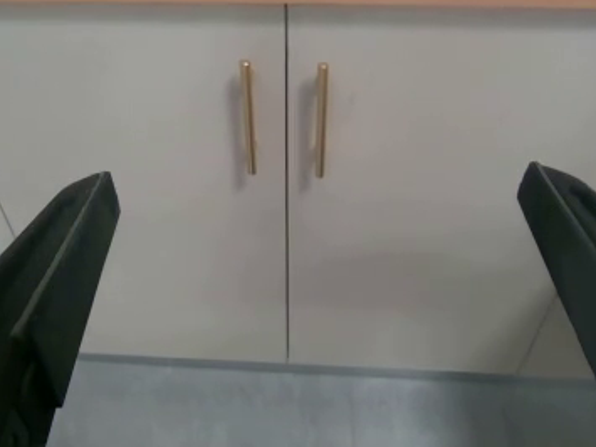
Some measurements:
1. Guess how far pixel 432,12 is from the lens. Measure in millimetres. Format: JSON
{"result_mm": 526}
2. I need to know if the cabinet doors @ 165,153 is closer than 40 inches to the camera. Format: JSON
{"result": true}
